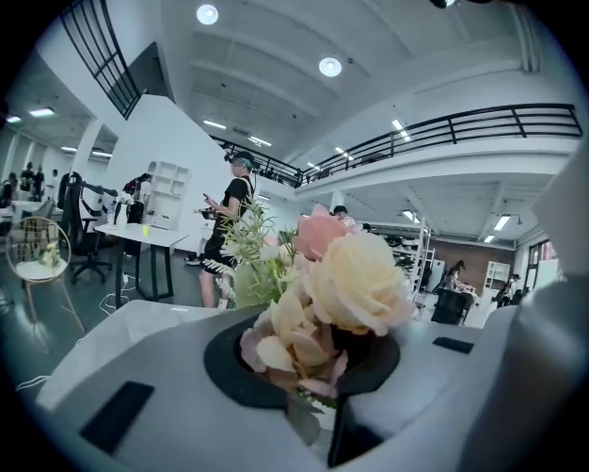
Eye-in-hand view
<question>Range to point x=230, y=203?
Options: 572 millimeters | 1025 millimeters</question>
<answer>1025 millimeters</answer>
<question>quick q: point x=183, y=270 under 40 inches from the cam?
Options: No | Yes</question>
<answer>No</answer>
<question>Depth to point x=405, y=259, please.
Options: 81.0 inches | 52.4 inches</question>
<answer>81.0 inches</answer>
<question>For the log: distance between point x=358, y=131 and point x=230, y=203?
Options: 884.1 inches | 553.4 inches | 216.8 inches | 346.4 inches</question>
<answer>216.8 inches</answer>
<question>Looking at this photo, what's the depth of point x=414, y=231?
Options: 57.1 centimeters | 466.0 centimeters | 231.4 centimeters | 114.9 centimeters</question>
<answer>231.4 centimeters</answer>
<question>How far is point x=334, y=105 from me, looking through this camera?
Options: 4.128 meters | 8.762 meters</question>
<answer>4.128 meters</answer>
